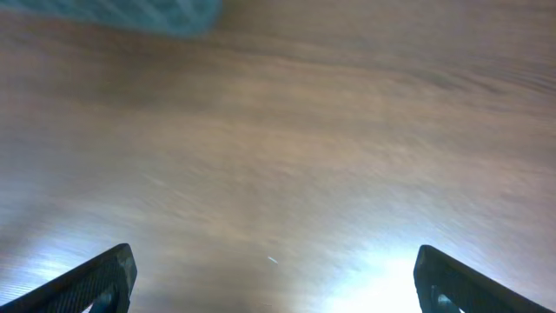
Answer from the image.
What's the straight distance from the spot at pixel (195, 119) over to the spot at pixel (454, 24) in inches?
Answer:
About 11.3 inches, straight-line.
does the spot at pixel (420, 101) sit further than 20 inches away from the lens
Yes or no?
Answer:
no
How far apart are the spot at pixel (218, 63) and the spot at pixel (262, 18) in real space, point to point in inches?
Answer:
It's about 2.7 inches.
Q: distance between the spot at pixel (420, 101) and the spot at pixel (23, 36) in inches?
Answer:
approx 17.3 inches
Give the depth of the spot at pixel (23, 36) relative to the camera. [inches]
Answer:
I'd say 12.4 inches.
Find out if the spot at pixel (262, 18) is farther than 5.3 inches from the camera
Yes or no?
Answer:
yes
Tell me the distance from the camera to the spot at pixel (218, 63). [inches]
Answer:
It's roughly 11.8 inches from the lens.
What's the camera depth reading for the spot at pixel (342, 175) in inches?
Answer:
Maybe 11.3 inches.
